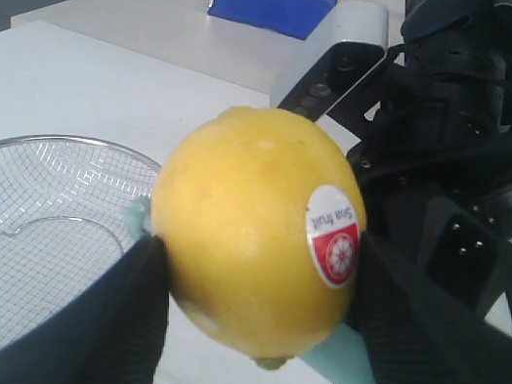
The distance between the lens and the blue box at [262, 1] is 43.0 inches.
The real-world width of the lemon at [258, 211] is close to 1.9 inches.
